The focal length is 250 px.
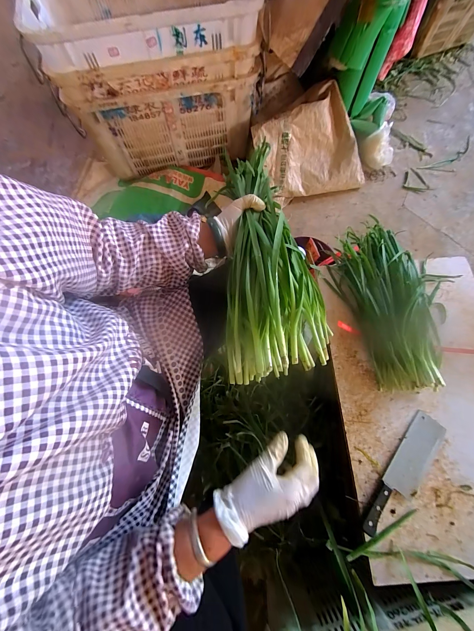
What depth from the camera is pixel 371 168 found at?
119.1 cm

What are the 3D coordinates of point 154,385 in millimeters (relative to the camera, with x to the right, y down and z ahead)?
(-128, 108, 383)

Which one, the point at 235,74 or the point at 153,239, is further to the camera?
the point at 235,74

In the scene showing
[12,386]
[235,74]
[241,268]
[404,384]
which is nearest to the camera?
[12,386]

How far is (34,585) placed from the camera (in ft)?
0.64

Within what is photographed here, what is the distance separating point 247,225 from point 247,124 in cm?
85.9

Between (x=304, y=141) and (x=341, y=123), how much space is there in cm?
21.0

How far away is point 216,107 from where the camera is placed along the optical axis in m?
0.93

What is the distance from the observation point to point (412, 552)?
0.47 meters

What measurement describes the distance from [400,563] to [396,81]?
2.20 metres

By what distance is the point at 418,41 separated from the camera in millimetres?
1460

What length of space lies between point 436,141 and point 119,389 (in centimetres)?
186.8

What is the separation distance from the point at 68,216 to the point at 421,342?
66.5 centimetres

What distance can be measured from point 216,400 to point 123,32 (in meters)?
1.06

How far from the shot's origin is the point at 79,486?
227mm

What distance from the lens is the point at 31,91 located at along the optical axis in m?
1.35

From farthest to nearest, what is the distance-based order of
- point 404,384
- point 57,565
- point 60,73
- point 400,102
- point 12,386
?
point 400,102
point 60,73
point 404,384
point 57,565
point 12,386

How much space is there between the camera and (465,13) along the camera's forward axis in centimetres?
138.6

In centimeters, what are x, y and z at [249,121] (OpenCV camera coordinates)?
(5.2, -78.8, 100.8)

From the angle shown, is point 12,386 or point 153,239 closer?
point 12,386

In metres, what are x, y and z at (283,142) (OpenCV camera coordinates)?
(0.188, -0.703, 1.007)

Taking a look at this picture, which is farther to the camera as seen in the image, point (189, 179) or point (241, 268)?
point (189, 179)

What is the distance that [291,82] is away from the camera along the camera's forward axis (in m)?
1.11
